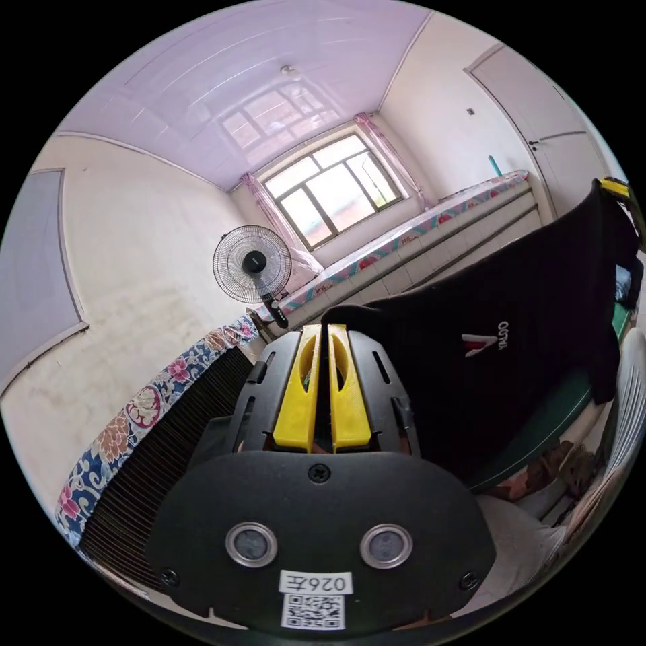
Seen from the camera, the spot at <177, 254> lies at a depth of 1.42m.
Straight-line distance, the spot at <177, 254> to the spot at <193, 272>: 0.25m.
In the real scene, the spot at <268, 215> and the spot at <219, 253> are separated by 2.84m, point to point.
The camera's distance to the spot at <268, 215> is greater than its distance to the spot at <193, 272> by 1.85m.
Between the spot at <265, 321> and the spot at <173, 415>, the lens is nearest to the spot at <173, 415>.
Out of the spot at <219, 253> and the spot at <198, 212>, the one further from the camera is the spot at <198, 212>.
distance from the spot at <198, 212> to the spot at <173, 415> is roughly 2.63m
